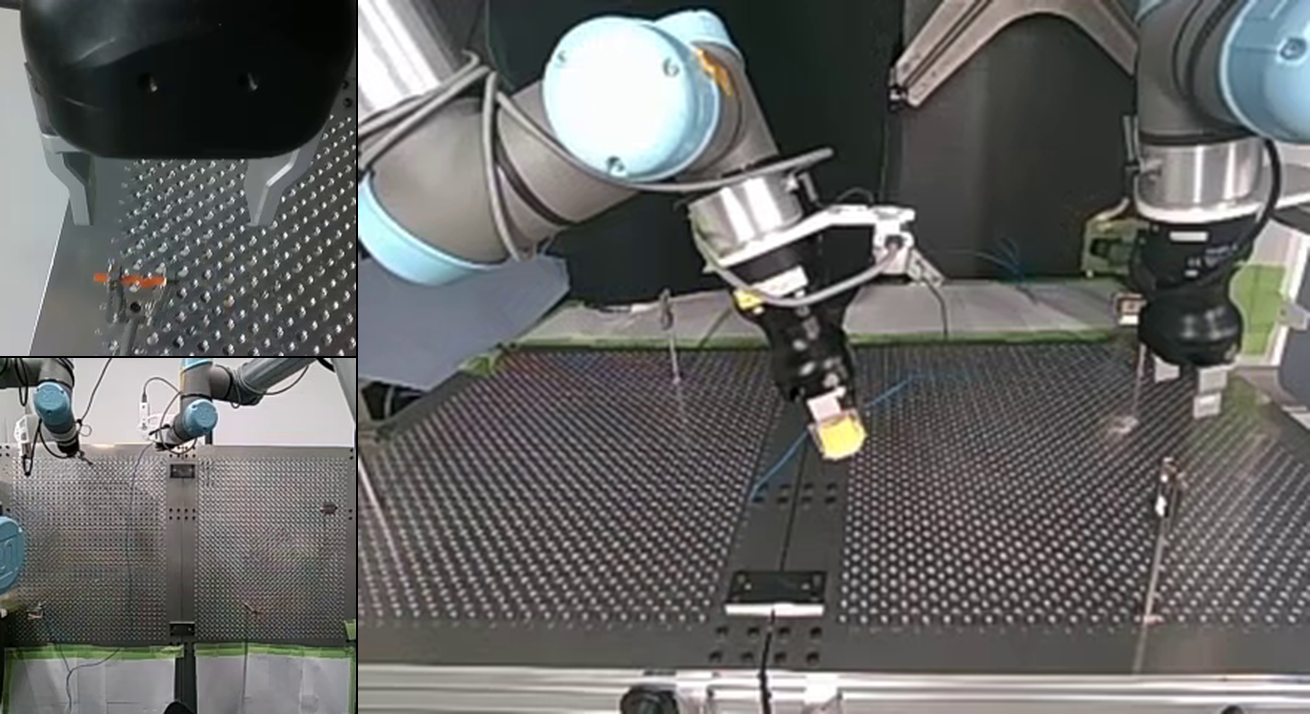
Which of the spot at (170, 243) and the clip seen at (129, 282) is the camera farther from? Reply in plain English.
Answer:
The spot at (170, 243) is the farther one.
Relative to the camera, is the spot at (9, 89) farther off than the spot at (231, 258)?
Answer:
yep
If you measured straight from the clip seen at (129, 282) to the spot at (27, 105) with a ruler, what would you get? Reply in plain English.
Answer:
34.3 centimeters or so.
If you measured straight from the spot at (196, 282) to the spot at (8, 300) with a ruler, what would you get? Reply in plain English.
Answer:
Best guess: 15.7 centimeters.
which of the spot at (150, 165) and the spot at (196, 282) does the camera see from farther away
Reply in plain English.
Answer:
the spot at (150, 165)
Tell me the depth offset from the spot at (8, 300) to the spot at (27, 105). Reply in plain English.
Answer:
About 13.6 centimeters further away.
